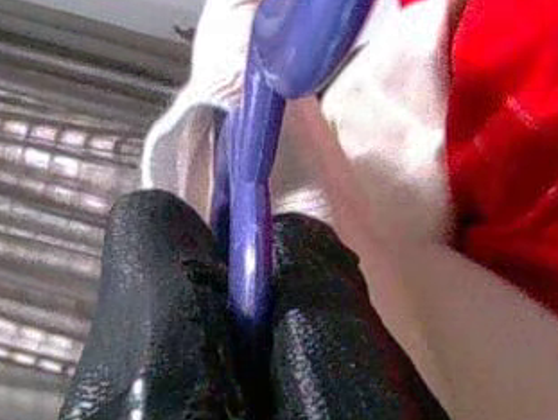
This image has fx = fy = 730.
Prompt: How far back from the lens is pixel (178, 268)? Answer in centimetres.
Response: 7.2

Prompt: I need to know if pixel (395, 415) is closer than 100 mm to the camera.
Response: Yes

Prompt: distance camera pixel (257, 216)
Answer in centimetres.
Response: 7.7

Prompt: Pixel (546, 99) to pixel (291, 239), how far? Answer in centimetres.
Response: 12.7

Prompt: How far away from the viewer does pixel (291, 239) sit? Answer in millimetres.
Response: 82

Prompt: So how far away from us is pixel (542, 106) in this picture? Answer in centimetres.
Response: 18.6

